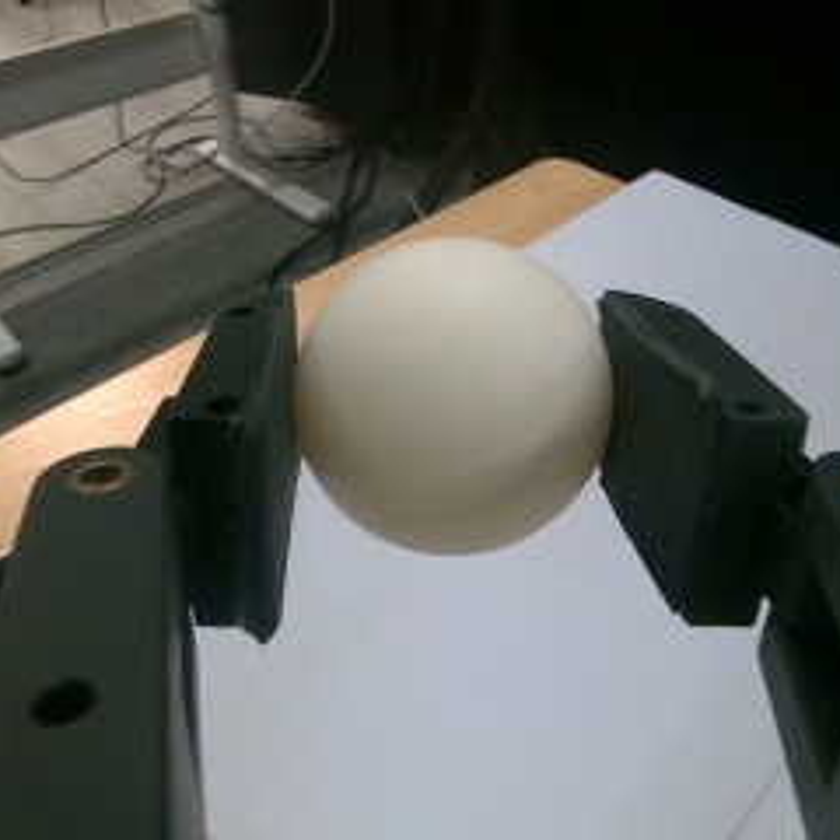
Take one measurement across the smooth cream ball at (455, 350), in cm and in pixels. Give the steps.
True size ≈ 4.7 cm
Edges: (455, 239), (455, 554)
Size in pixels = 554 − 239 = 315 px
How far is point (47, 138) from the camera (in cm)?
225.1
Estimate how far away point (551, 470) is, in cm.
10.3
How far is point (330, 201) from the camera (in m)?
1.97
